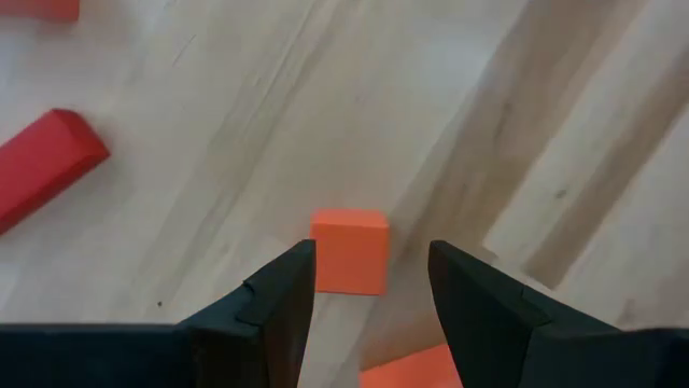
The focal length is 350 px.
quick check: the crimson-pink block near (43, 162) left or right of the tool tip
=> Left!
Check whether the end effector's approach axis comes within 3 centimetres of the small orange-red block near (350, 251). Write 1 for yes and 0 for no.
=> 1
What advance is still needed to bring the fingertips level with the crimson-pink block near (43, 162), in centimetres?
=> 4.3 centimetres ahead.
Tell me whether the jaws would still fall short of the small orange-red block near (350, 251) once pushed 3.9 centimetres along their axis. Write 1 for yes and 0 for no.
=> 0
